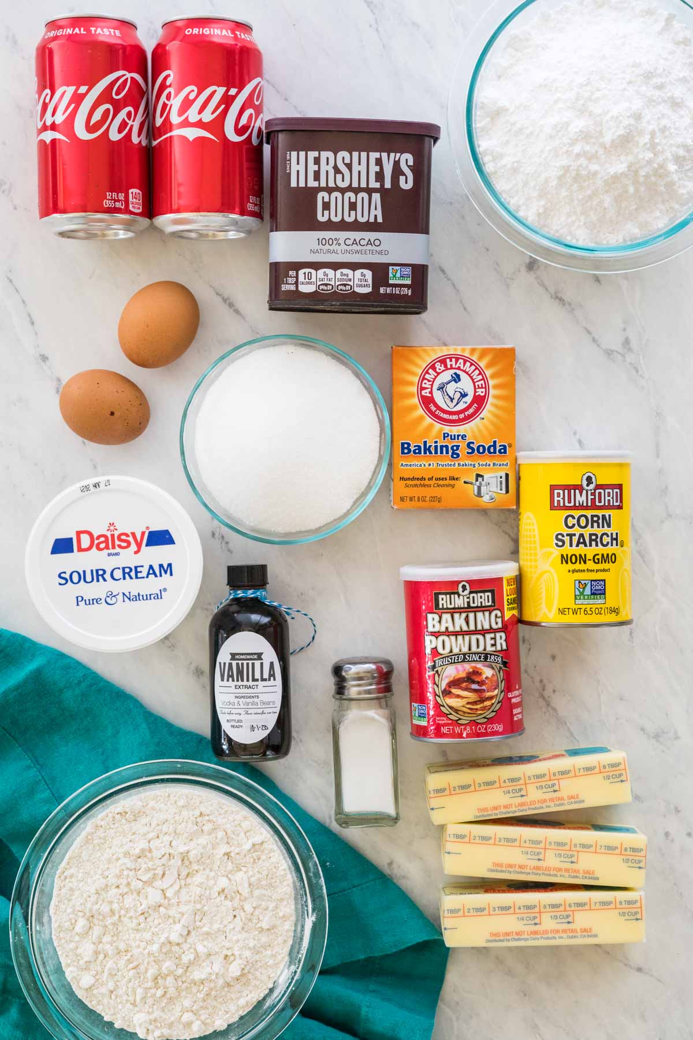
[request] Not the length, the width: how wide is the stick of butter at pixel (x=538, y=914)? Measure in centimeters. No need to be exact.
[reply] 4
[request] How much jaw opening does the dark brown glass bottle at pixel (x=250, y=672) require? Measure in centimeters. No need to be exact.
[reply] 4
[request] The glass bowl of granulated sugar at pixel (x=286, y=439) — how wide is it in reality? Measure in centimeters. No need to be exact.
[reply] 12
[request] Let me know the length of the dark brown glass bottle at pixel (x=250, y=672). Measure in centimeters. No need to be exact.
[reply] 11
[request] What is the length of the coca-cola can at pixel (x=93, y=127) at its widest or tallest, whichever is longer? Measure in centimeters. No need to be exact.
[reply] 12
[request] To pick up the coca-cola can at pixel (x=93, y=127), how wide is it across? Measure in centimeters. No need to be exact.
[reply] 6
